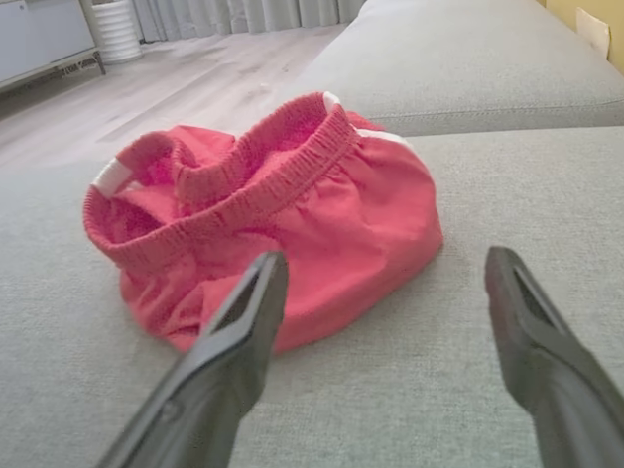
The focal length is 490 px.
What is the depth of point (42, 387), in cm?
23.2
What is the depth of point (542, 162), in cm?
37.7
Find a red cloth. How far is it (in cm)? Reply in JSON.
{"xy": [313, 189], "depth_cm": 22.9}
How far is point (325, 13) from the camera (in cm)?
370.9
